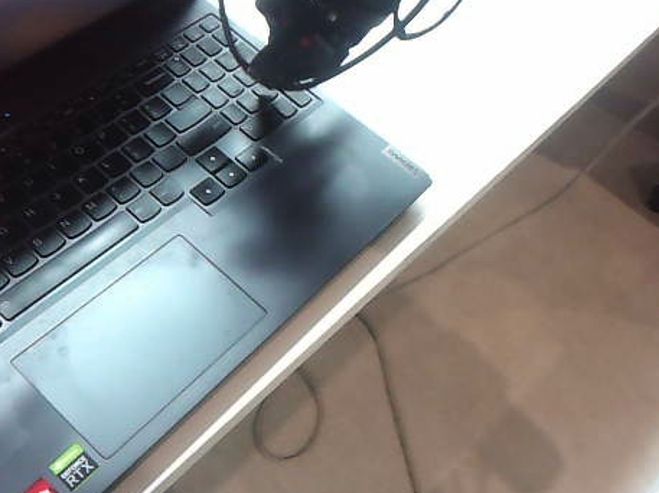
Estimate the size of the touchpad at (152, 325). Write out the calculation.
True size ≈ 11.8 cm
Edges: (59, 411), (215, 269)
Size in pixels = √((215 − 59)² + (411 − 269)²) = 211 px
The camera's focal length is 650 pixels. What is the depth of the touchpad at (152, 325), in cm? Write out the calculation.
Distance = focal length × true size ÷ size in pixels = 650 × 11.8 ÷ 211 = 36.4 cm
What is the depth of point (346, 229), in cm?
42.5
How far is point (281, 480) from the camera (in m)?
1.111
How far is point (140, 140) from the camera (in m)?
0.430
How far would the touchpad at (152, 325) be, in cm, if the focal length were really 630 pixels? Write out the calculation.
Distance = focal length × true size ÷ size in pixels = 630 × 11.8 ÷ 211 = 35.2 cm
